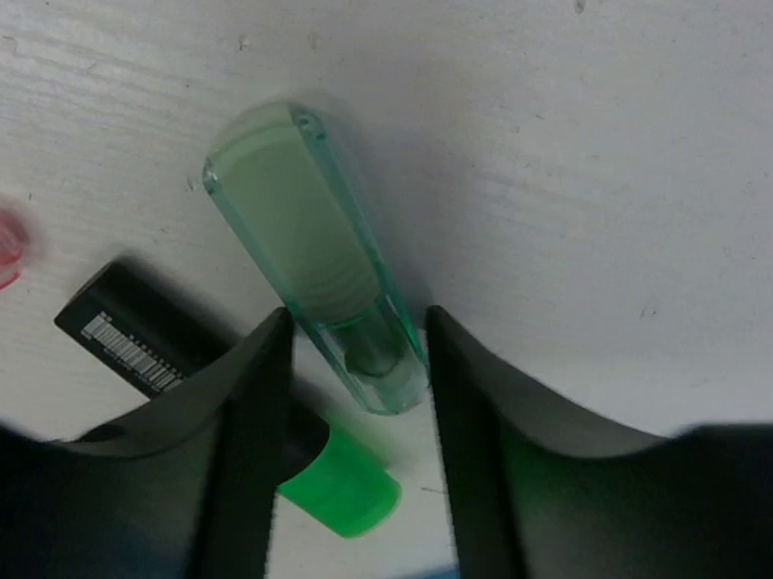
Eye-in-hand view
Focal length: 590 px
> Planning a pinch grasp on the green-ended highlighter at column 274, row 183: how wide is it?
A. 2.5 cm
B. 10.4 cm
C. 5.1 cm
A
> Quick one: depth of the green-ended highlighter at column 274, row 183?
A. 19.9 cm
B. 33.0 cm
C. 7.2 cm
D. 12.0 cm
D
